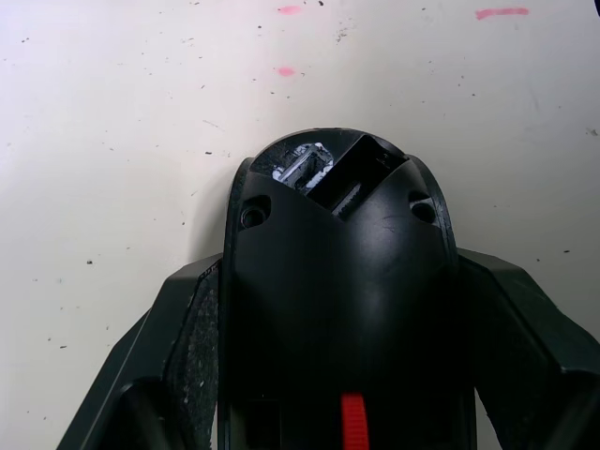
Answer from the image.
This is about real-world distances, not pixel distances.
Measured point to point, the spot at (x=473, y=397) and the spot at (x=332, y=243) are 4.4 cm apart.
The spot at (x=150, y=49) appears at a camera distance of 15.1 cm.
The camera depth at the spot at (x=473, y=397) is 7.7 cm.
Looking at the spot at (x=186, y=388) and the spot at (x=332, y=243), the one further back is the spot at (x=332, y=243).
